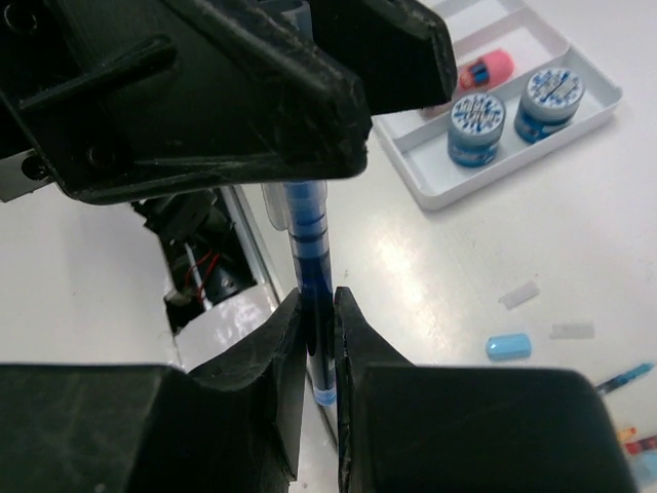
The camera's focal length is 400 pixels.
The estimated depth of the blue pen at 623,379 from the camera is 402 millimetres.
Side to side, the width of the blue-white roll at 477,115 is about 59 millimetres.
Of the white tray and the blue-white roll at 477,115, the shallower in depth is the blue-white roll.
